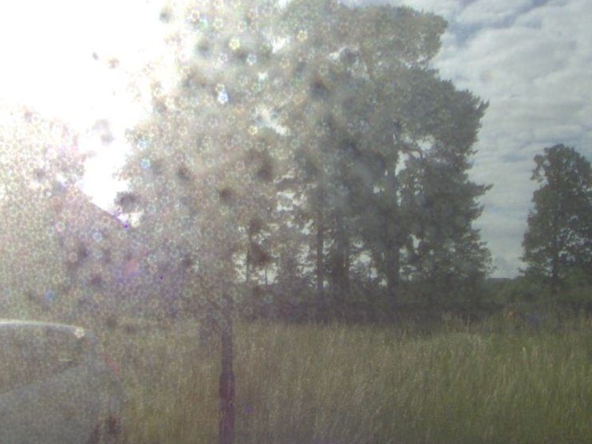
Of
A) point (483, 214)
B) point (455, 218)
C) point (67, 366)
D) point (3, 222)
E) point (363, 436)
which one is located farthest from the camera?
point (3, 222)

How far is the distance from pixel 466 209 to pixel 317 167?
1357 centimetres

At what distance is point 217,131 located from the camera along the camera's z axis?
17.0 ft

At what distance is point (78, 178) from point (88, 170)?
1020 millimetres

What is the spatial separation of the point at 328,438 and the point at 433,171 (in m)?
44.3

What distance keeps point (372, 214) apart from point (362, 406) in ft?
173

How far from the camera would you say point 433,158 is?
160ft

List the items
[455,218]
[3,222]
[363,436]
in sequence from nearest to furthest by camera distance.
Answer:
[363,436]
[455,218]
[3,222]

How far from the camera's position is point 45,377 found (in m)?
5.75

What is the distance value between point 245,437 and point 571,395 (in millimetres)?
4332

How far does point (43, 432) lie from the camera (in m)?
5.55

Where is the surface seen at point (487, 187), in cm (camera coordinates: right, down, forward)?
(1071, -176, 4736)

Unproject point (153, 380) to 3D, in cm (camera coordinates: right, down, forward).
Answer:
(-203, 214, 1090)

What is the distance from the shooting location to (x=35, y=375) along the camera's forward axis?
18.9 ft

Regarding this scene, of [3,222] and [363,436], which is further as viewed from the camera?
[3,222]

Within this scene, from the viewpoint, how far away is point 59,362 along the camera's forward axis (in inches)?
253

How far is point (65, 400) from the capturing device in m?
5.85

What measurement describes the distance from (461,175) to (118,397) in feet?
146

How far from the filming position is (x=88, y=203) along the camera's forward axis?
205 ft

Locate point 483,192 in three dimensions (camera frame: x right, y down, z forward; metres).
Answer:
(10.49, -1.49, 47.56)

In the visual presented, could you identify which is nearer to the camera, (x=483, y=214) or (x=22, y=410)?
(x=22, y=410)

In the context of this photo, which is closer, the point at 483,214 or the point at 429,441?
the point at 429,441

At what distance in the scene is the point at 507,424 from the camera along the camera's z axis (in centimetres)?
686
